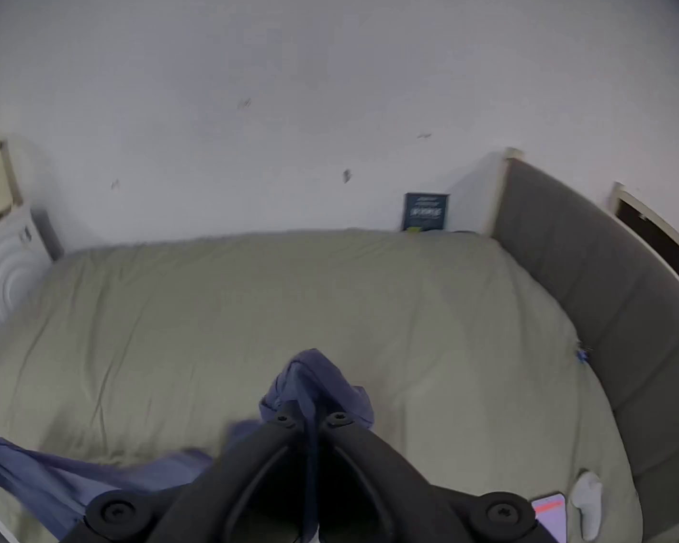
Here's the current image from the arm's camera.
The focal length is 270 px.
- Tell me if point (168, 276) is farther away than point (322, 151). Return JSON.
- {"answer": false}
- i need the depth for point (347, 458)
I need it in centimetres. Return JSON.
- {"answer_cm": 6.7}
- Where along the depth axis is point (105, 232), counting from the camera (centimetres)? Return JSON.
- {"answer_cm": 99.0}
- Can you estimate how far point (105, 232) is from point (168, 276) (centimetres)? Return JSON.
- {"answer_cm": 65.1}
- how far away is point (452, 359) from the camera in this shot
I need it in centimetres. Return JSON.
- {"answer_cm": 52.5}
